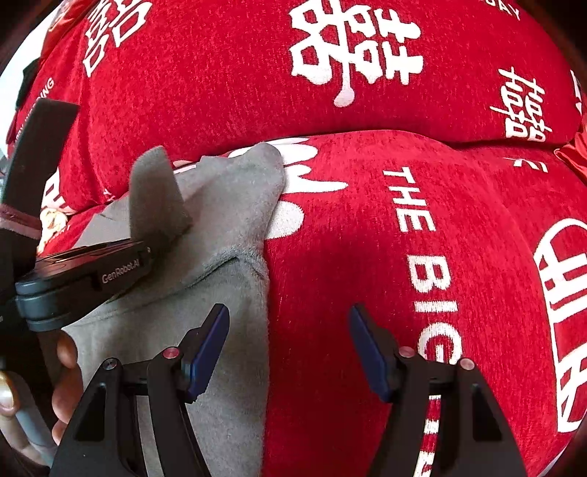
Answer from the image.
the spot at pixel <191, 153> or the spot at pixel <364, 188> farther away:
The spot at pixel <191, 153>.
the spot at pixel <149, 277> depth:
16.9 cm.
the spot at pixel <370, 305> distance from lens:
13.7 cm.
the spot at pixel <415, 188>–the spot at pixel <447, 254> distance:
8.4 cm.
camera depth of the spot at pixel <415, 188>:
19.7 cm.
the spot at pixel <171, 154> range from camera:
34.0 cm.
measured distance the spot at pixel <149, 277> to the spot at pixel <191, 153>:
26.5 cm.
the spot at pixel <447, 254> depth from viewpoint:
14.4 cm.
